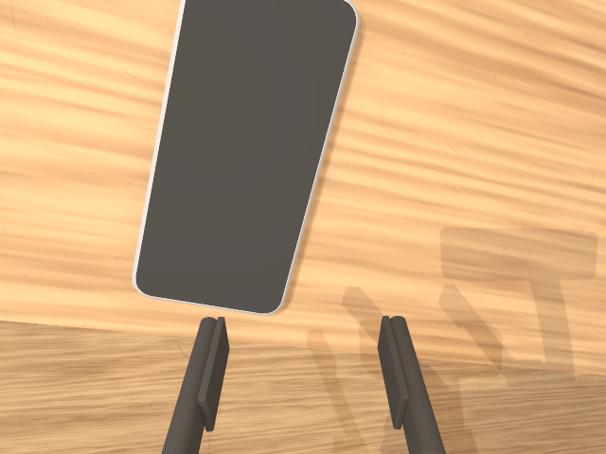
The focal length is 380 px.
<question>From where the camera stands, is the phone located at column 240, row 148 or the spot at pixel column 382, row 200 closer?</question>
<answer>the phone located at column 240, row 148</answer>
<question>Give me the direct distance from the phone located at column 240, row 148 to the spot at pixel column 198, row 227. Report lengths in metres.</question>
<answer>0.040 metres</answer>
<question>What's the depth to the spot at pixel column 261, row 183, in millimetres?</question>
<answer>171 millimetres</answer>
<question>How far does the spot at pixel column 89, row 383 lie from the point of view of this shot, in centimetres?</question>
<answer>19.3 centimetres</answer>
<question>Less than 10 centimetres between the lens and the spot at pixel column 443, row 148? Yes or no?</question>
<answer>no</answer>
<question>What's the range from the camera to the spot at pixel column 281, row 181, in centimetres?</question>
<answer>17.2 centimetres</answer>
